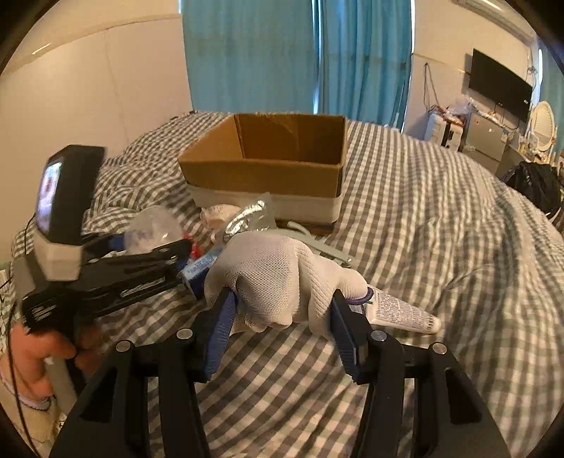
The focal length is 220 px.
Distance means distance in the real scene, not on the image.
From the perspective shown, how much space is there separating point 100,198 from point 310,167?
0.462 meters

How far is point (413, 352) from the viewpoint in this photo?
0.063 m

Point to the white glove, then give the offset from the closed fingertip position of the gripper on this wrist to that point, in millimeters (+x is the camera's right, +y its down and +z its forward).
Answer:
(278, 278), offset (-3, -16, -24)

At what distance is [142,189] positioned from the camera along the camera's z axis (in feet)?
1.132

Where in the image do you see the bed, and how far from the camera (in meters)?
(440, 246), 0.235 meters

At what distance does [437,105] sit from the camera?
133.5 centimetres

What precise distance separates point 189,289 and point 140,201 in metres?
0.245

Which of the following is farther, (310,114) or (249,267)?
(310,114)

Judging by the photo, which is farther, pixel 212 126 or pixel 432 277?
pixel 212 126

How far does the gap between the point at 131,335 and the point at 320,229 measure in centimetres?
27.5

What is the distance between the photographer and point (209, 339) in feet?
0.231

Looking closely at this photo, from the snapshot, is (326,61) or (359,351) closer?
(359,351)

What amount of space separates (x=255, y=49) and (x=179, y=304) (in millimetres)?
1436

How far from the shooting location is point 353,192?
0.353 m

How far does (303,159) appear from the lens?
0.411m

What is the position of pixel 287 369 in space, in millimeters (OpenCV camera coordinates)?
(5, 123, 174)

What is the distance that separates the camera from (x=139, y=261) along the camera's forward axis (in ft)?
0.421

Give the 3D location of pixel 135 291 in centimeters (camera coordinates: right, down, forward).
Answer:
(-9.5, 3.6, 11.5)

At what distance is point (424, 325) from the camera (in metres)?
0.163
